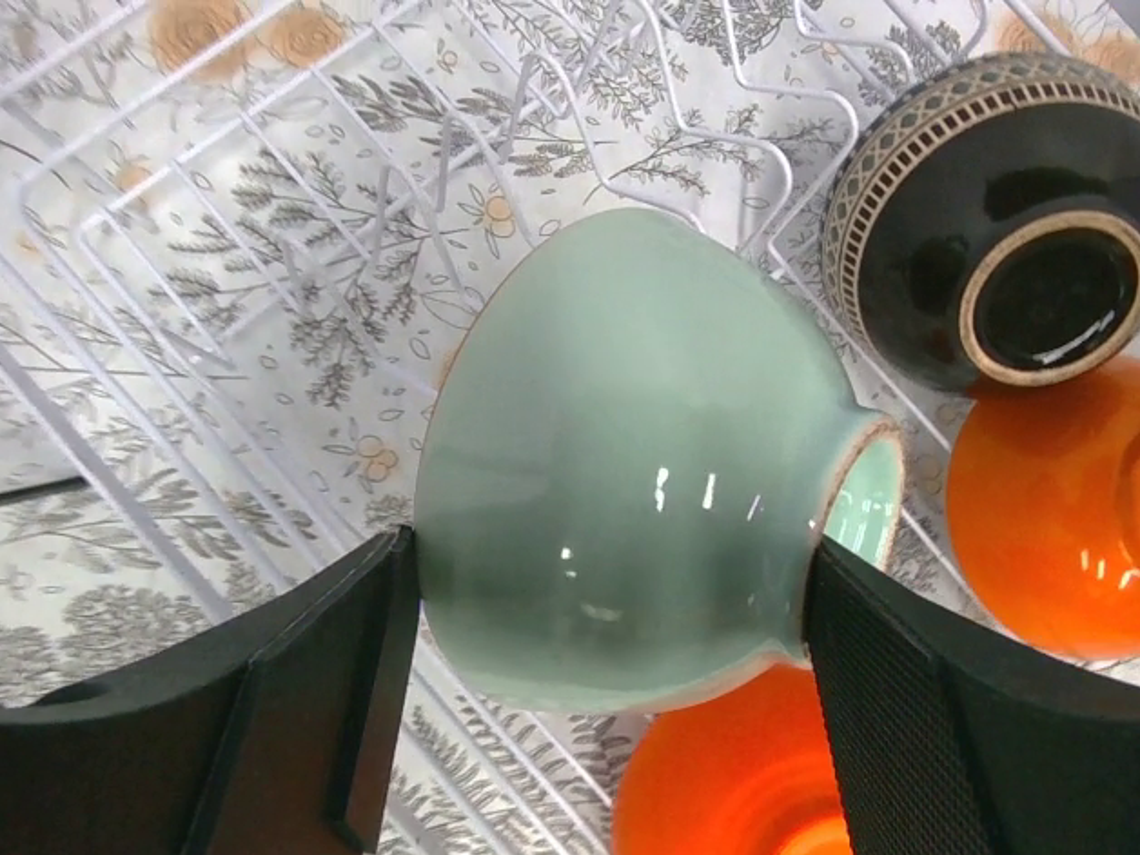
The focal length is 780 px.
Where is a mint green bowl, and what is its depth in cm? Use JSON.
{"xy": [628, 452], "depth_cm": 13.3}
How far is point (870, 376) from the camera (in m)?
0.321
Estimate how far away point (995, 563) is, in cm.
27.1
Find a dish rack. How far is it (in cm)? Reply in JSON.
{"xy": [213, 198], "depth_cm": 29.9}
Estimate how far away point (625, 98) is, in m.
0.324
